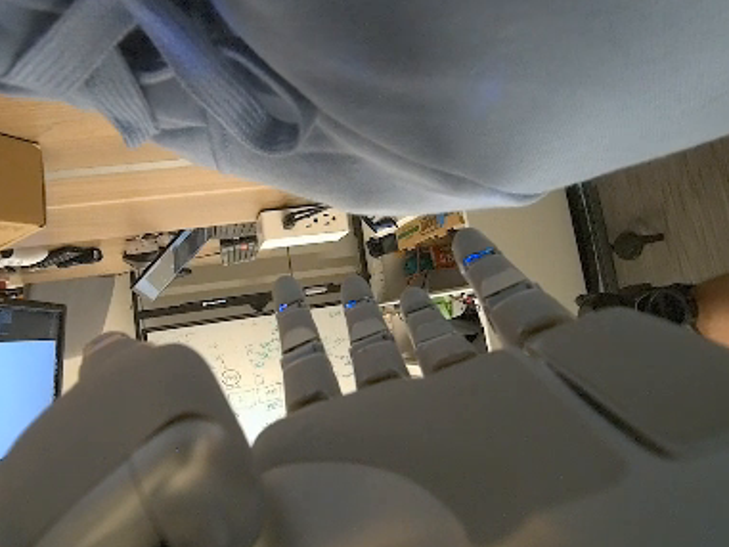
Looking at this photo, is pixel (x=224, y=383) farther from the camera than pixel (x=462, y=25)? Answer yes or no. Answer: yes
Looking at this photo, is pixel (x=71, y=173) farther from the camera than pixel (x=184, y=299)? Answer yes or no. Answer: no
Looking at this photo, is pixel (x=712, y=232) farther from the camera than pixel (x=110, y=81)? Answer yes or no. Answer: yes
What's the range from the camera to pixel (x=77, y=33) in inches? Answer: approximately 4.0 inches
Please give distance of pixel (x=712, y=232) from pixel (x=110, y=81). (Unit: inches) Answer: approximately 70.6 inches
